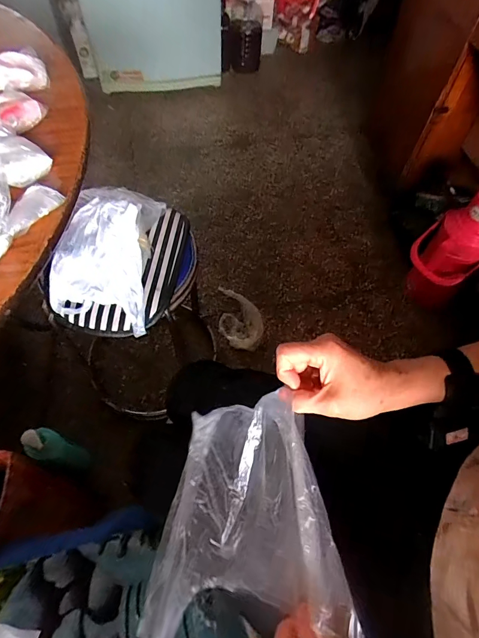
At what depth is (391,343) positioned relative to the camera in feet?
3.802

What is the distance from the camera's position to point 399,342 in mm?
1160

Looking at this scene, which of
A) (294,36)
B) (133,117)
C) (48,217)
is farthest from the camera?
(294,36)

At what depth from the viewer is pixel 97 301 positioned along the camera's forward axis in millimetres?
617

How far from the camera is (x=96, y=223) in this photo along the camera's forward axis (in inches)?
24.68

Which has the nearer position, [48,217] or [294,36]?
[48,217]

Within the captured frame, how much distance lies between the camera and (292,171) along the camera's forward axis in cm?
151.8

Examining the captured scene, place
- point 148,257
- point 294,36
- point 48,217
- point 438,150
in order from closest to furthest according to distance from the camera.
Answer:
1. point 48,217
2. point 148,257
3. point 438,150
4. point 294,36

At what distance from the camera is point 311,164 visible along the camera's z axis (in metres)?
1.616

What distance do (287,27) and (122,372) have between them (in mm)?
1996

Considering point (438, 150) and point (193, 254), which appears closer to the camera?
point (193, 254)

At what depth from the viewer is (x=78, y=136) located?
1.322ft

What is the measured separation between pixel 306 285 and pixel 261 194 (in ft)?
1.419

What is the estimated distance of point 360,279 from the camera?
126.9 cm

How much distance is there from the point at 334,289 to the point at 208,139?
999mm

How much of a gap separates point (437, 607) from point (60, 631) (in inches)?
15.47

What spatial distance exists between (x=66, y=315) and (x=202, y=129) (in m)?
1.395

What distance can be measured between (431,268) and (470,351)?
75.7 cm

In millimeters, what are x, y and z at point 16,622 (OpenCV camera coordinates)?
(-246, 334, 413)

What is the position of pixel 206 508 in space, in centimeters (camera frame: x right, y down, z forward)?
(-3.8, 21.6, 42.7)

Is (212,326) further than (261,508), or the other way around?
(212,326)

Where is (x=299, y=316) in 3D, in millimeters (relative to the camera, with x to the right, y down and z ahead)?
(191, -9, 1192)

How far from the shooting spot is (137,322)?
0.629m
